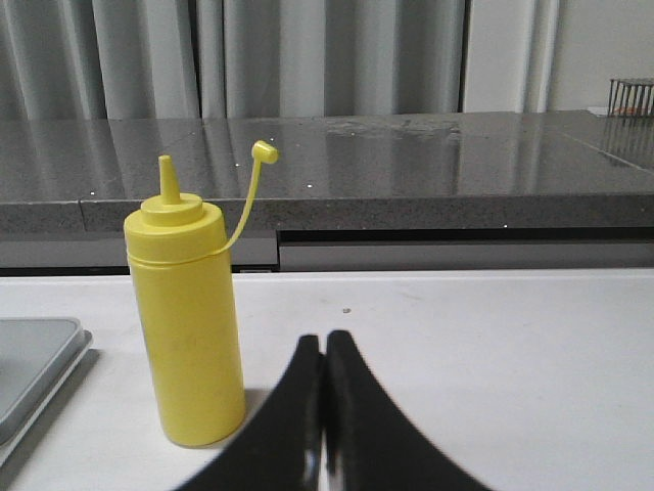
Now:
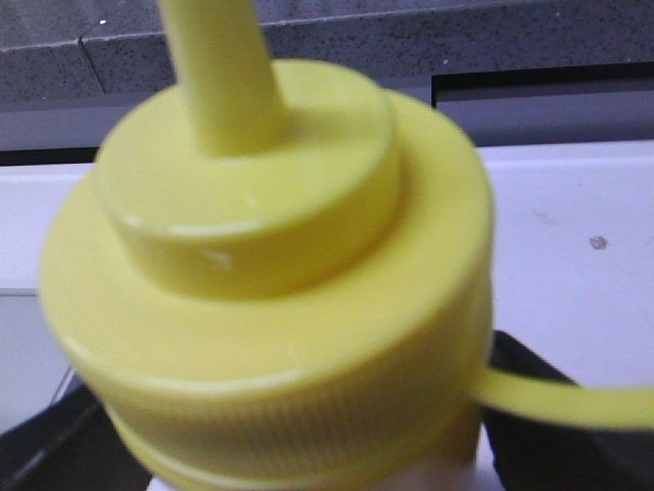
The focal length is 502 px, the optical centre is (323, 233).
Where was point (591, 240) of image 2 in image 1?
[343, 309]
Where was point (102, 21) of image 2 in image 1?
[92, 193]
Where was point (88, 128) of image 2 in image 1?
[66, 253]
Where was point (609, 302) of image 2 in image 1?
hidden
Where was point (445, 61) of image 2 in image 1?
[278, 224]
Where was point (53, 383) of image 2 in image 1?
[55, 349]
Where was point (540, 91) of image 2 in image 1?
[331, 243]
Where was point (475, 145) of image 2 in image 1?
[302, 271]
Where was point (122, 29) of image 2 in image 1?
[104, 197]
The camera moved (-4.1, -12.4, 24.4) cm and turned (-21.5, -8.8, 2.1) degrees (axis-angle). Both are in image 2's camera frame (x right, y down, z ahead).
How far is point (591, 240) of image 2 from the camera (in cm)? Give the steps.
In image 1: (343, 309)
Lens distortion: small
Without the rotation = (343, 309) rotated by (21.5, 8.8, -2.1) degrees = (422, 115)
Shift in x = 422 - 591 = -169 px
Pixels from centre = 422 - 323 = 99 px
Depth = (focal length · move right - pixels from centre · move ahead) / shift = (502 · (-4.1) - 99 · 24.4) / (-169) = (-2058.2 - 2415.6) / (-169) = -4473.8 / (-169) = 26.5 cm
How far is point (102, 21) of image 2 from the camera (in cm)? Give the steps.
In image 1: (92, 193)
Lens distortion: small
Without the rotation = (92, 193) rotated by (21.5, 8.8, -2.1) degrees = (158, 4)
Shift in x = 158 - 102 = 56 px
Pixels from centre = 158 - 323 = -165 px
Depth = (focal length · move right - pixels from centre · move ahead) / shift = (502 · (-4.1) - (-165) · 24.4) / 56 = (-2058.2 - (-4026)) / 56 = 1967.8 / 56 = 35.1 cm
